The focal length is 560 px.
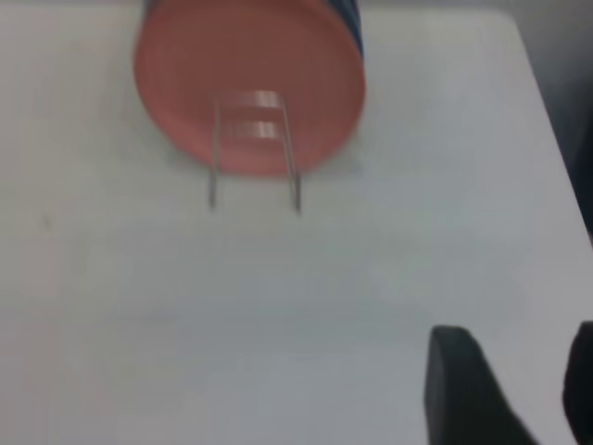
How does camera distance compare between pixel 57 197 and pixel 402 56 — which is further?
pixel 402 56

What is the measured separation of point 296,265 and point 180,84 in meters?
0.201

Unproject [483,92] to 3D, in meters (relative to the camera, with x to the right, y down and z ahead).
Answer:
(0.220, -0.155, 0.651)

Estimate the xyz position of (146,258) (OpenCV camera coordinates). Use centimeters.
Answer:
(-13.3, 2.9, 52.1)

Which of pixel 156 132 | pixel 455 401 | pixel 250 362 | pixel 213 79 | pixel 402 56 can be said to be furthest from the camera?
pixel 402 56

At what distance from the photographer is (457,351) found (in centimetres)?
11.0

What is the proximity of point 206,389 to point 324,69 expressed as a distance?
0.297m

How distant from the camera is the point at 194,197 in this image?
559 millimetres

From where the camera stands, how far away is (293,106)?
543mm

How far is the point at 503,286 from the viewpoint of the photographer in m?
0.512

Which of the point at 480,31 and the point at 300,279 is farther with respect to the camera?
the point at 480,31

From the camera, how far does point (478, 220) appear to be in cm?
55.2

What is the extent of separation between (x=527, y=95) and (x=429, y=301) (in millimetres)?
301

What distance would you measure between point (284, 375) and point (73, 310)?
0.192 metres

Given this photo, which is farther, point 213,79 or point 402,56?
point 402,56

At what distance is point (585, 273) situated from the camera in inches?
20.52

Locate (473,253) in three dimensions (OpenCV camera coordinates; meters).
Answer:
(0.171, 0.025, 0.531)

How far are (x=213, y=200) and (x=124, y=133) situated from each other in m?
0.133

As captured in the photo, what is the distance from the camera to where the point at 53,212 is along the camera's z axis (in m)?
0.545

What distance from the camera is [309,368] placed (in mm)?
466

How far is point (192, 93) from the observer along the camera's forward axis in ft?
1.757

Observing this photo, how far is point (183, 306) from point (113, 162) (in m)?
0.183

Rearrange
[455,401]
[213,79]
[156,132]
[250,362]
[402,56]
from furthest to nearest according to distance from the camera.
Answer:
[402,56] → [156,132] → [213,79] → [250,362] → [455,401]
